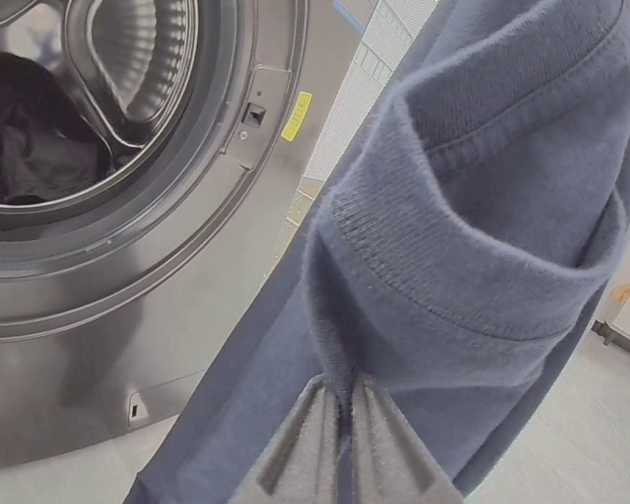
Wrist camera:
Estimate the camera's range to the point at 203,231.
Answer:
Maybe 31.7 cm.
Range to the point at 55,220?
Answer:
24.4 cm, roughly.
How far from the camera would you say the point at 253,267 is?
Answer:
40.0 cm.
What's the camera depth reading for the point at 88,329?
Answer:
About 26.9 cm from the camera.
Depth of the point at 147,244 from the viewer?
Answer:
Estimated at 27.9 cm.
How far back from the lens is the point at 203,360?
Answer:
Close to 42.8 cm.
